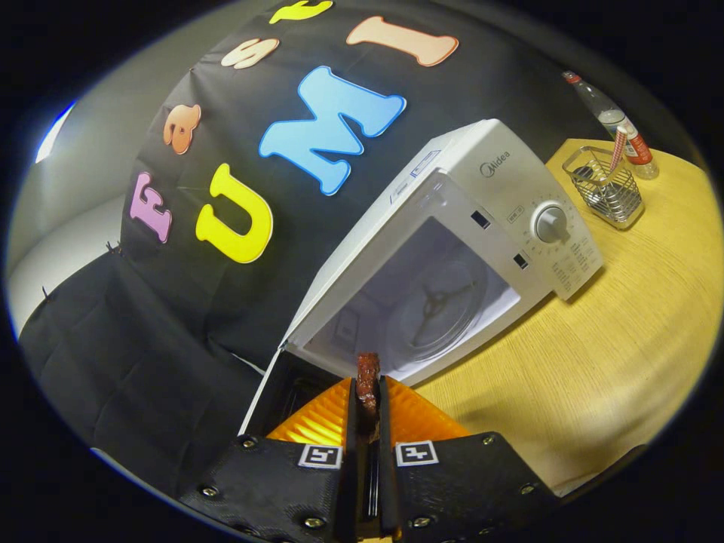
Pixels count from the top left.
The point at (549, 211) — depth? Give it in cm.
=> 16.2
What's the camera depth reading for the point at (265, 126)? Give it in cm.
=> 52.8
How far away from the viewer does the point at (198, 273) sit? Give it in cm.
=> 77.8
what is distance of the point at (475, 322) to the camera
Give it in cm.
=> 30.5
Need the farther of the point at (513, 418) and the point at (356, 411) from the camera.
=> point at (513, 418)
